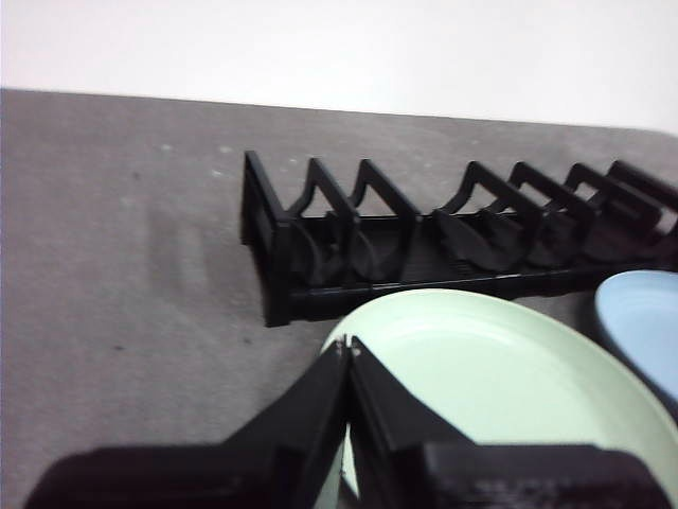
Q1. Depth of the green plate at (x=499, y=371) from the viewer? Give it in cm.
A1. around 32.0 centimetres

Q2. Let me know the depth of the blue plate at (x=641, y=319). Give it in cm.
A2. around 40.3 centimetres

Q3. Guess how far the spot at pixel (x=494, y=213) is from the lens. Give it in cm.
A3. around 46.3 centimetres

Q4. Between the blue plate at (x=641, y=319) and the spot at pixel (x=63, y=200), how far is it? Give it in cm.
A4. around 49.7 centimetres

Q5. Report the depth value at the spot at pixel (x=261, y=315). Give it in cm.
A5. around 33.0 centimetres

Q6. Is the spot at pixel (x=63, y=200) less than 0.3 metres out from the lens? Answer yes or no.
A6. no

